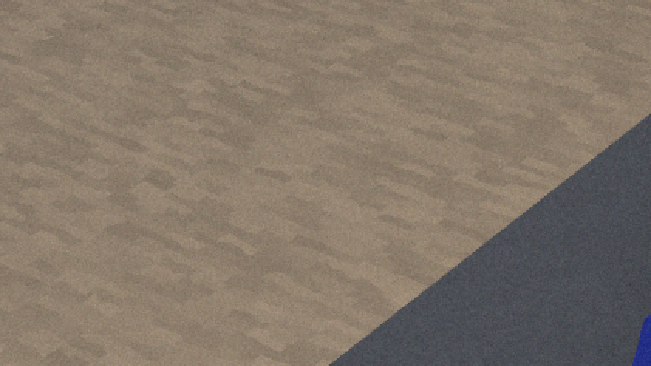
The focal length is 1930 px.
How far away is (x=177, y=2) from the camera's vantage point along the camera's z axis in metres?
2.919

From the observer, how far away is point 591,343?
760mm

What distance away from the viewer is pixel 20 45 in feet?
9.333

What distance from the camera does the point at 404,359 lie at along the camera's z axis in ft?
2.502
